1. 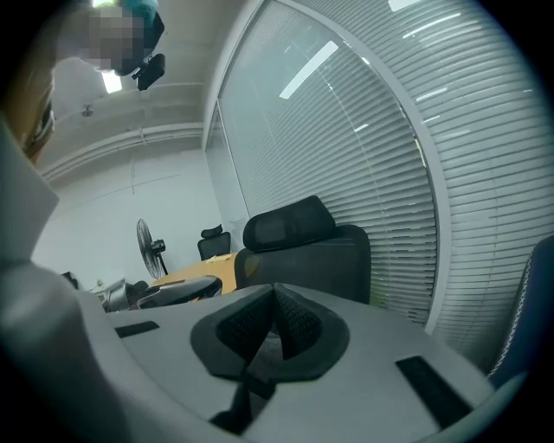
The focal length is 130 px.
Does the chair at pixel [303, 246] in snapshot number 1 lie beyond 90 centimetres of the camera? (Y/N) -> N
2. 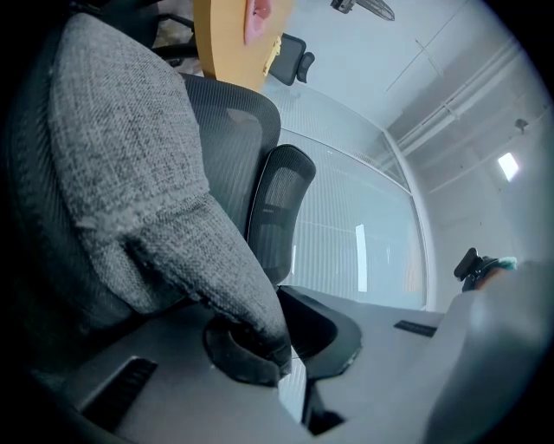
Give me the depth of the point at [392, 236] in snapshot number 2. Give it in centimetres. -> Around 70.4 centimetres
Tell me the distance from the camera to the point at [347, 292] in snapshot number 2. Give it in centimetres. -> Around 49.6 centimetres
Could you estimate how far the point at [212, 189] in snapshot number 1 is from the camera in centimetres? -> Around 209.2 centimetres
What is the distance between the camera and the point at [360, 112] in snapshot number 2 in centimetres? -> Around 130.4 centimetres
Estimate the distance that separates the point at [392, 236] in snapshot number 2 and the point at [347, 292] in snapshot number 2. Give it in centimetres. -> Around 54.2 centimetres
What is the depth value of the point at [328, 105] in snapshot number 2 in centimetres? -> Around 107.4 centimetres
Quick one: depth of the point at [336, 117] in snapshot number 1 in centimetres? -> Around 35.9 centimetres
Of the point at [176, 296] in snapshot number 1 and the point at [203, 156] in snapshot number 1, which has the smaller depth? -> The point at [176, 296] in snapshot number 1
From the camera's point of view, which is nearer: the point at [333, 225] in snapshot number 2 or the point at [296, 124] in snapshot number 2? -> The point at [333, 225] in snapshot number 2
